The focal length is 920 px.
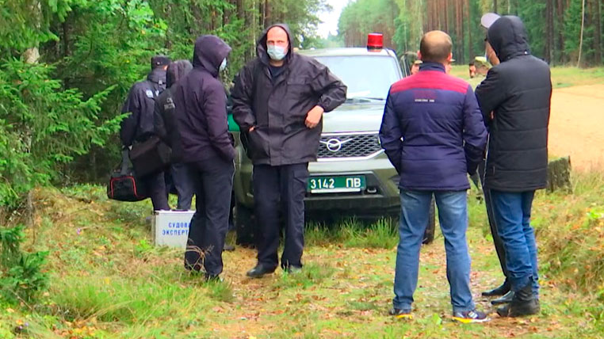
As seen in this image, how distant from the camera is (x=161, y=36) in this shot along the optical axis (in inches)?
634

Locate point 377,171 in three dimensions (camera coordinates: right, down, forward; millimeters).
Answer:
(784, 20, 9656)

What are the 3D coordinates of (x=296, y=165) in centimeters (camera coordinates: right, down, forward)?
(-5, -3, 853)

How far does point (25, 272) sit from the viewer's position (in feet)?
20.7

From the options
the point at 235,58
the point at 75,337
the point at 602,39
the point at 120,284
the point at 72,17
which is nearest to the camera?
the point at 75,337

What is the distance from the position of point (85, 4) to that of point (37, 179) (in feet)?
5.51

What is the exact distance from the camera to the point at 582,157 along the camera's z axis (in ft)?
55.4

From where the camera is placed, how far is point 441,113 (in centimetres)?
681

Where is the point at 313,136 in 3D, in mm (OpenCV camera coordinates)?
(105, -306, 8580)

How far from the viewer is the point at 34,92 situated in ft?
29.9

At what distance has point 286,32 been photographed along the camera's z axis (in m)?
8.54

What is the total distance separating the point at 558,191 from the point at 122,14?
6.28 m

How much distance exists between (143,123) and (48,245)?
246cm

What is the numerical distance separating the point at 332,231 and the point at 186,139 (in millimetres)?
2760

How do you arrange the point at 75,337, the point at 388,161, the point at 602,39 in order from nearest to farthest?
the point at 75,337 < the point at 388,161 < the point at 602,39

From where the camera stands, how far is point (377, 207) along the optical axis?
32.2 ft

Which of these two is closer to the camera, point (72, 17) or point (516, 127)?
point (516, 127)

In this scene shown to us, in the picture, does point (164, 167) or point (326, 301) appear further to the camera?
point (164, 167)

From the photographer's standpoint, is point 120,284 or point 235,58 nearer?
point 120,284

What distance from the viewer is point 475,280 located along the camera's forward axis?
8.63 meters

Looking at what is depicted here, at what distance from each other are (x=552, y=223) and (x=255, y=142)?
11.3 ft

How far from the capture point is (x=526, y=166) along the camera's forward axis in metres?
6.90

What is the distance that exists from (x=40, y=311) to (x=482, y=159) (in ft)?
11.3
